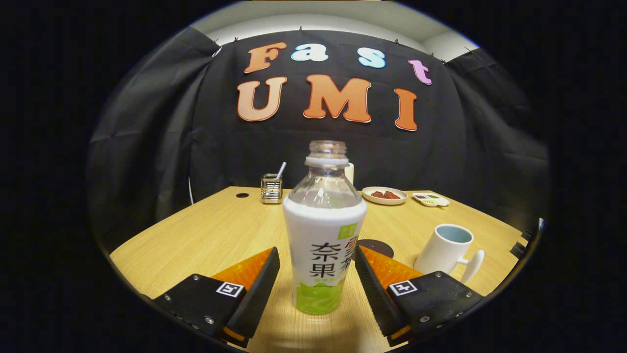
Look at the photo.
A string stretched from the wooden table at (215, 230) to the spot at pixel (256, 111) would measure 68.7cm.
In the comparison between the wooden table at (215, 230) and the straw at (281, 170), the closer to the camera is the wooden table.
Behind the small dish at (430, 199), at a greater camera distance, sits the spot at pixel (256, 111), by 16.5cm.
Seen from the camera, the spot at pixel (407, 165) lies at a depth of 77.8cm.
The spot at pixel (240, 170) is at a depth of 77.1cm.
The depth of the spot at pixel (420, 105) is 71.5cm.
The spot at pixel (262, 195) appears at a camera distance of 48.8cm.
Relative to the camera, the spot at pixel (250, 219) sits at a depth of 37.5cm.
